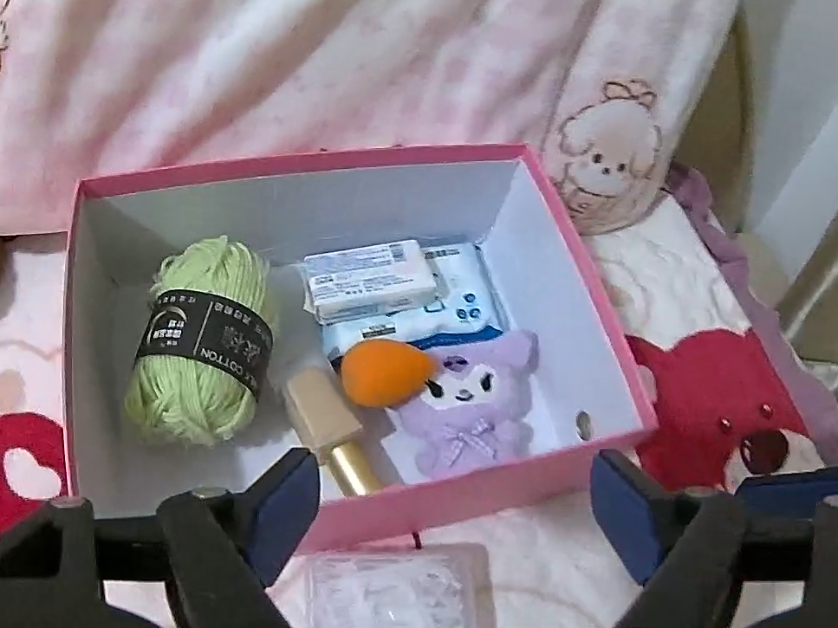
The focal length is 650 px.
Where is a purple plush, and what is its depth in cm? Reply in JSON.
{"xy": [468, 426], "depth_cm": 37.2}
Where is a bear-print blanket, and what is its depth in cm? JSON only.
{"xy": [6, 391], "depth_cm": 33.7}
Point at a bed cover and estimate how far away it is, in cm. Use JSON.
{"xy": [675, 278], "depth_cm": 51.5}
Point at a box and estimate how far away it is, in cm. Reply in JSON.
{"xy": [290, 207], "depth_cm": 38.8}
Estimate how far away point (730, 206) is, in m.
0.855
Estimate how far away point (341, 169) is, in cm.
37.5
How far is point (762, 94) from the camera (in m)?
0.768
